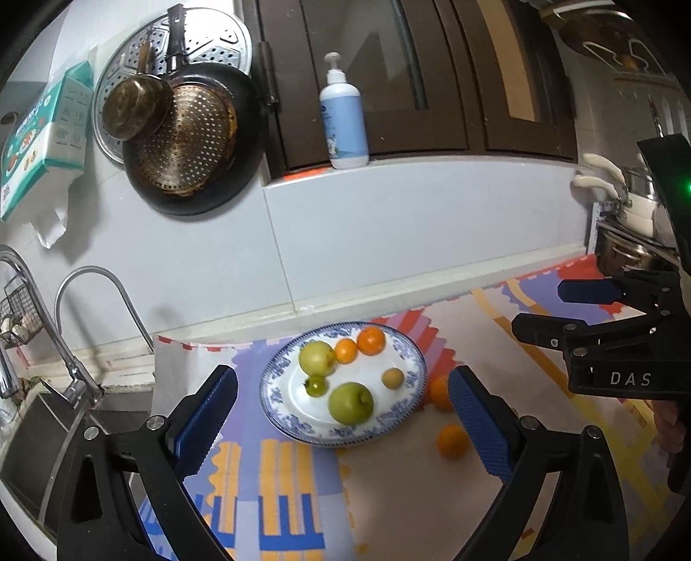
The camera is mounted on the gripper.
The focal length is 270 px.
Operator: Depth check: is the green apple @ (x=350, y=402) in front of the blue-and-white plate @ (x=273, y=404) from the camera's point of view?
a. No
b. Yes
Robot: b
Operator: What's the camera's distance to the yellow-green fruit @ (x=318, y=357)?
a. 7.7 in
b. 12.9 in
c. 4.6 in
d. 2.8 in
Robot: b
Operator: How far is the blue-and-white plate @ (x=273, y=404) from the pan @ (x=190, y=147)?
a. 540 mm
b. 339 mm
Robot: b
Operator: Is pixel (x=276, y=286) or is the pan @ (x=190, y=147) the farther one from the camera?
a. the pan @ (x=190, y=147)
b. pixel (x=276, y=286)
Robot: b
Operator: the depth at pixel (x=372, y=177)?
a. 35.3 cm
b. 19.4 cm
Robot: a
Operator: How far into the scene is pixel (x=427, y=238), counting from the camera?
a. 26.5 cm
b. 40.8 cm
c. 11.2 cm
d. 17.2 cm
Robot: b
